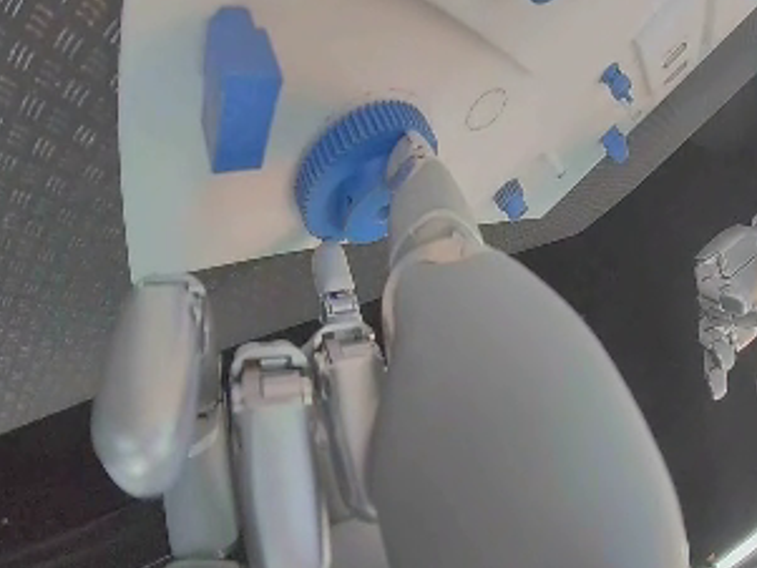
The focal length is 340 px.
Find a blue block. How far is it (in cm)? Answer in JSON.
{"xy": [237, 86], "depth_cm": 5.1}
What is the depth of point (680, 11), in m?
0.138
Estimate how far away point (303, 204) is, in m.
0.119
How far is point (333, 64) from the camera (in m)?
0.089
